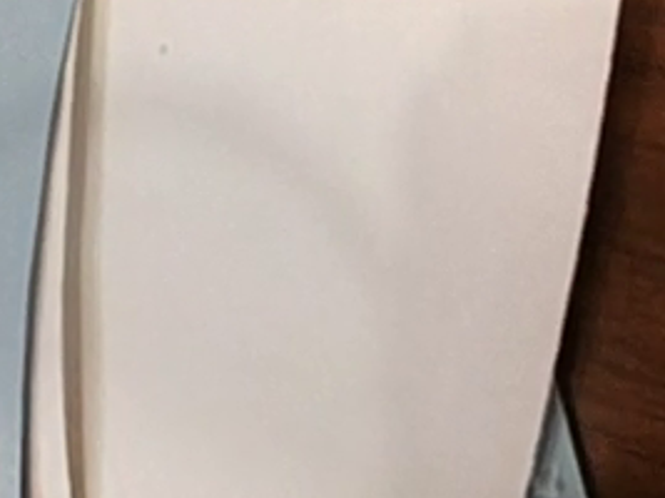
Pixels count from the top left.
Question: So is the spot at (21,202) further from the camera than 200 mm, would you say? Answer yes or no.
Answer: no

Question: I'm checking: the spot at (374,130) further than 49 mm from the camera? Answer yes or no.
Answer: yes

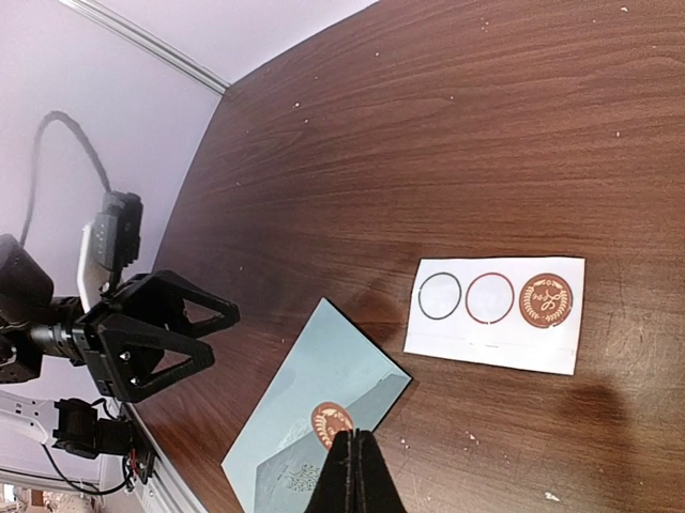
Question: So is the spot at (76,26) further from the camera than 1000 mm, would you say? Answer yes or no.
Answer: no

Question: I'm checking: the spot at (84,130) further than 270 mm from the camera? Answer yes or no.
Answer: yes

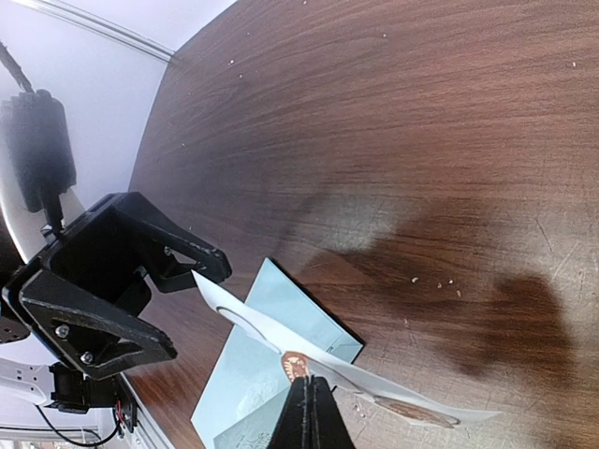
Question: So is the spot at (96,63) further from the camera than 360 mm, would you say? Answer yes or no.
Answer: yes

Question: I'm checking: the spot at (175,87) further than 1300 mm from the camera? Answer yes or no.
Answer: no

